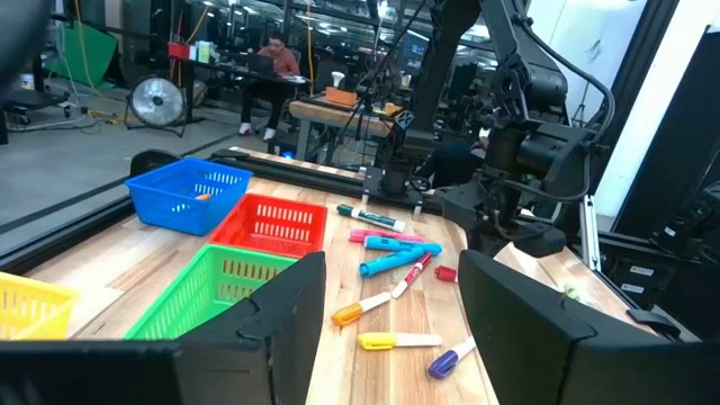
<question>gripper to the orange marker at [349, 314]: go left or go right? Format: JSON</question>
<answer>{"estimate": "left"}</answer>
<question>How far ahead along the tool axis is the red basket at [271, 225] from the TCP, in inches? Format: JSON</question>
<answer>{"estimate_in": 14.7}</answer>
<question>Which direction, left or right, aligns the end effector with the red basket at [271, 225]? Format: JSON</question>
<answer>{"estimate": "left"}</answer>
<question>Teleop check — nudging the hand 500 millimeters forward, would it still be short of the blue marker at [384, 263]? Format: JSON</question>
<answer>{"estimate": false}</answer>
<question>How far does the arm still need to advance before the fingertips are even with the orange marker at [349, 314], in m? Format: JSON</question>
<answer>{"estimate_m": 0.221}</answer>
